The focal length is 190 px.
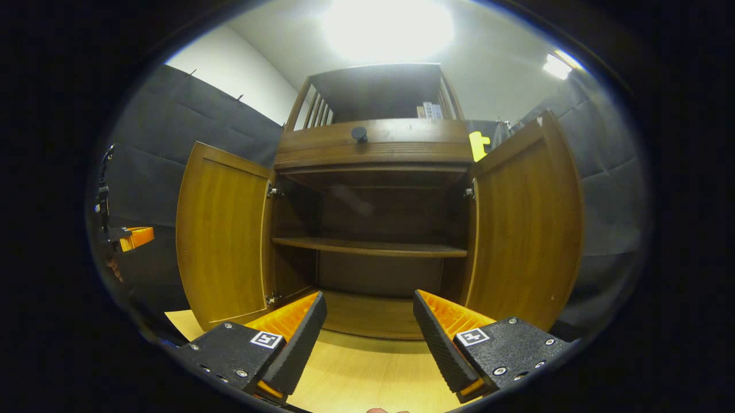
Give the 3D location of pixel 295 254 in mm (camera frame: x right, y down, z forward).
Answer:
(-268, 182, 613)

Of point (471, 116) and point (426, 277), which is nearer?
point (426, 277)

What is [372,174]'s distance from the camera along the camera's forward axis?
18.91 inches

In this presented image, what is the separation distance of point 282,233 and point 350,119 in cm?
75.8

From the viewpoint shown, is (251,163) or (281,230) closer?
(251,163)

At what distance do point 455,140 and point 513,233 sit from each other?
29.7cm

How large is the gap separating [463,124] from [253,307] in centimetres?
81.8

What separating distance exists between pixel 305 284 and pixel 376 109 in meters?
1.026

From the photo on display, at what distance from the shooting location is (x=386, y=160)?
1.373 feet

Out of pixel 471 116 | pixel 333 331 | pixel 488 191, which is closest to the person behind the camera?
pixel 488 191

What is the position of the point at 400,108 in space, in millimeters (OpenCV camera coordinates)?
(165, -609, 817)

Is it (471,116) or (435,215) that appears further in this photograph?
(471,116)

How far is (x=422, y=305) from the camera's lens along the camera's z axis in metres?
0.118

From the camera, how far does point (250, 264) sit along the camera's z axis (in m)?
0.400

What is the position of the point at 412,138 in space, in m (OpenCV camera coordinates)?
(0.107, -0.204, 0.415)

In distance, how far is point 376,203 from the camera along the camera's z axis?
764 mm

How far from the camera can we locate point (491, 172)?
0.281m

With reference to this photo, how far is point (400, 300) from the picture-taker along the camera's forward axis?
67.5 centimetres

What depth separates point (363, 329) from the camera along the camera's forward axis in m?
0.445

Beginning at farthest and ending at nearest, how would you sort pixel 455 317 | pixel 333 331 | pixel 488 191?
pixel 333 331
pixel 488 191
pixel 455 317

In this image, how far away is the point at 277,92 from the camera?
137.6 cm

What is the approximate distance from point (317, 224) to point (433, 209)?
0.497 metres

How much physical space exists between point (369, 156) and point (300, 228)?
0.399 meters
